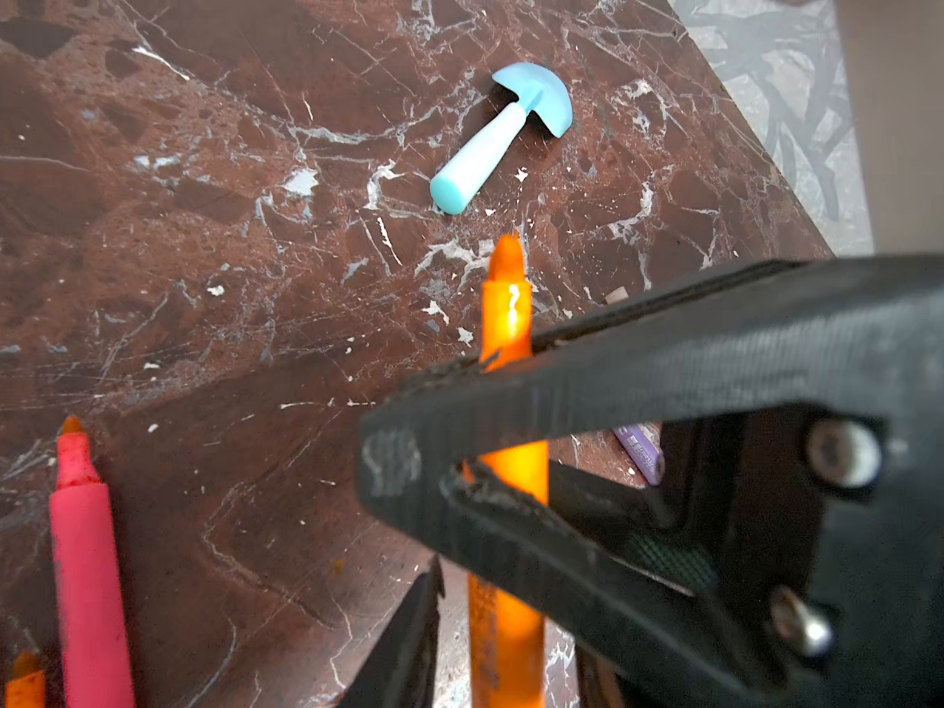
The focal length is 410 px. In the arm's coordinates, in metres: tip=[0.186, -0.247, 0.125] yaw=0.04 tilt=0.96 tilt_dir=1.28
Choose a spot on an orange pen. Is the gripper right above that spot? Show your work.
Orange pen: at (506, 316)
Where the gripper would land: (503, 599)
Error right in the image: about -0.017 m
Error up in the image: about 0.045 m
Image right, in the arm's axes = (cos(yaw), sin(yaw)) = (cos(0.04), sin(0.04)) = (0.999, 0.040)
Image up, in the arm's axes = (-sin(yaw), cos(yaw)) = (-0.040, 0.999)
Move = error right * image right + error up * image up = -0.017 * (0.999, 0.040) + 0.045 * (-0.040, 0.999) = (-0.019, 0.044) m
Goal = tip + move = (0.186, -0.247) + (-0.019, 0.044) = (0.167, -0.203) m
Distance to move = sqrt((-0.019)^2 + 0.044^2) = 0.048 m
Lined up (within 0.02 m)? 0.048 >= 0.02, so no
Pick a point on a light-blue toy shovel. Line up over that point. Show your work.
Light-blue toy shovel: at (497, 142)
Where the gripper would land: (503, 599)
Error right in the image: about 0.037 m
Error up in the image: about 0.255 m
Image right, in the arm's axes = (cos(yaw), sin(yaw)) = (cos(0.04), sin(0.04)) = (0.999, 0.040)
Image up, in the arm's axes = (-sin(yaw), cos(yaw)) = (-0.040, 0.999)
Move = error right * image right + error up * image up = 0.037 * (0.999, 0.040) + 0.255 * (-0.040, 0.999) = (0.027, 0.256) m
Goal = tip + move = (0.186, -0.247) + (0.027, 0.256) = (0.213, 0.009) m
Distance to move = sqrt(0.027^2 + 0.256^2) = 0.257 m
Lined up before moving (within 0.02 m)? 0.257 >= 0.02, so no
